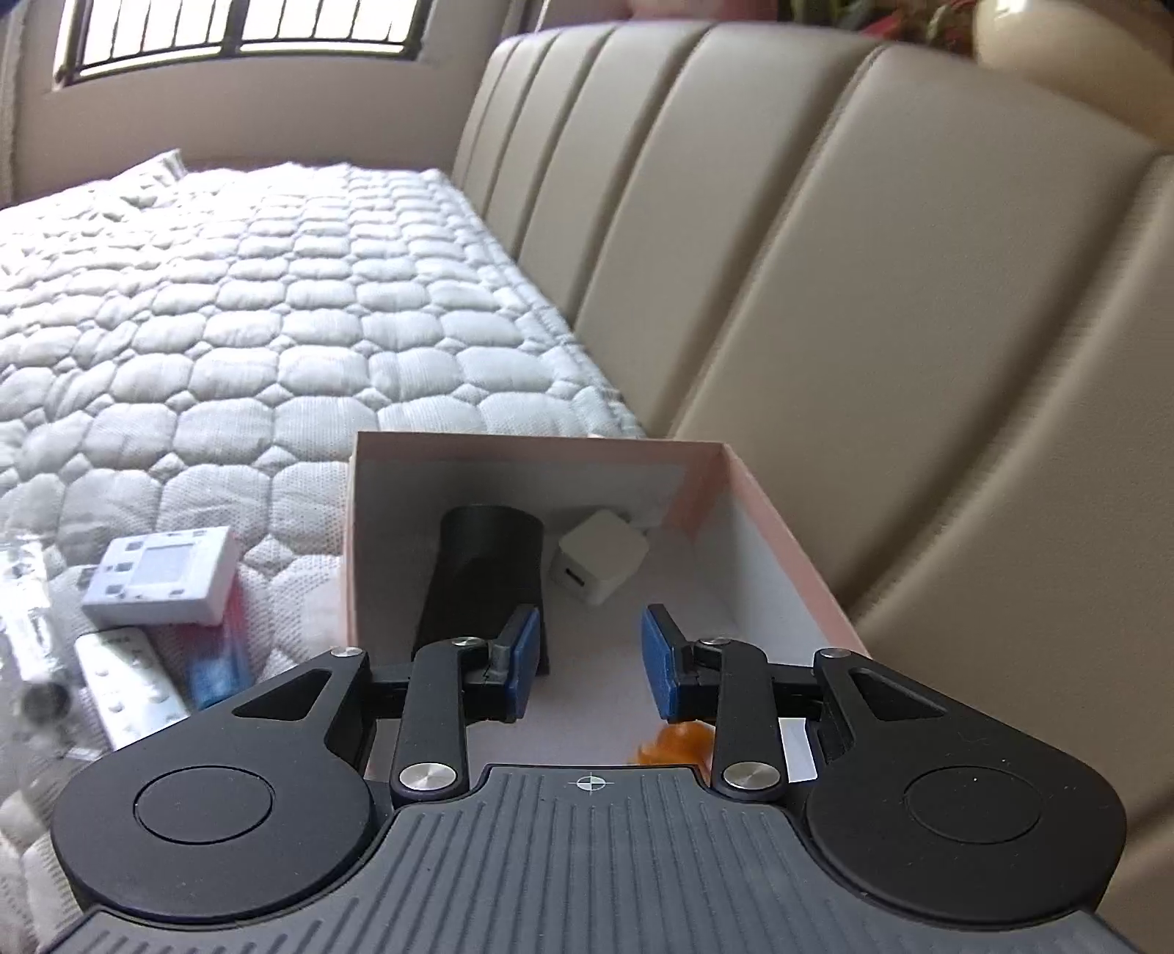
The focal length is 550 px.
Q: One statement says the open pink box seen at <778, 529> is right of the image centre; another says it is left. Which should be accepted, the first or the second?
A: the first
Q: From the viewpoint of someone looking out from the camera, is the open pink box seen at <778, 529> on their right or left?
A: right
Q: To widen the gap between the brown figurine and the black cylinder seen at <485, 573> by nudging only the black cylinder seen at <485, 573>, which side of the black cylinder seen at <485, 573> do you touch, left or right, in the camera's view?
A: right
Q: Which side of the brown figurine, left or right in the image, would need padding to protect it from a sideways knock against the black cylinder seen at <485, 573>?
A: left
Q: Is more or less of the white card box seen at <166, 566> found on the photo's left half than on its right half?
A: more
